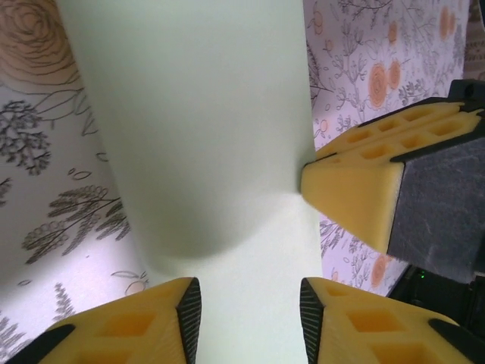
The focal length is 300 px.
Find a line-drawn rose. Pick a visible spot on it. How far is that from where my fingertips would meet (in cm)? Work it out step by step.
Where the fingertips would meet: at (250, 290), depth ≈ 9.4 cm
Line-drawn rose: at (377, 83), depth ≈ 26.7 cm
Ahead = object depth - fingertip depth = 26.7 - 9.4 = 17.3 cm
Right of the fingertips ≈ 11.9 cm
Down from the fingertips ≈ -12.5 cm
Distance = √(ahead² + right² + down²) = √(17.3² + 11.9² + (-12.5)²) = 24.4 cm
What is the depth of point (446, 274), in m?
0.105
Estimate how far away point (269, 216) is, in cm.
12.0
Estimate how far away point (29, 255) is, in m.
0.097
